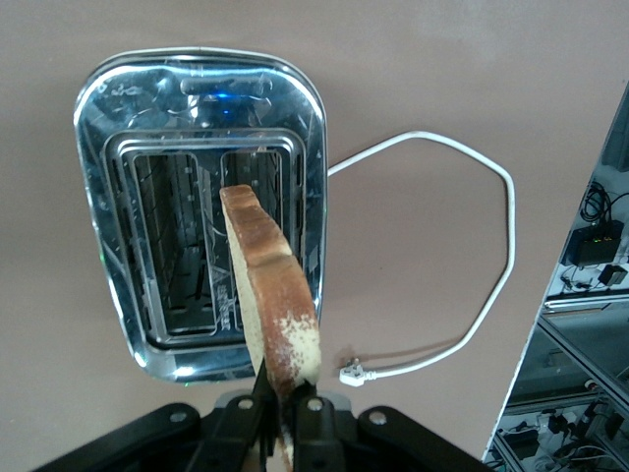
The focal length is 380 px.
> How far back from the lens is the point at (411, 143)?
44.9 centimetres
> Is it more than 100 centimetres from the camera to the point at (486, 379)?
no
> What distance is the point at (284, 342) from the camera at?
12.6 centimetres
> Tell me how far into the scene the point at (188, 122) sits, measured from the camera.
22.3 centimetres
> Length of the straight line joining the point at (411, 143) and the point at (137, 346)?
35.5 centimetres
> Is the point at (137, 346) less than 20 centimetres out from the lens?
no
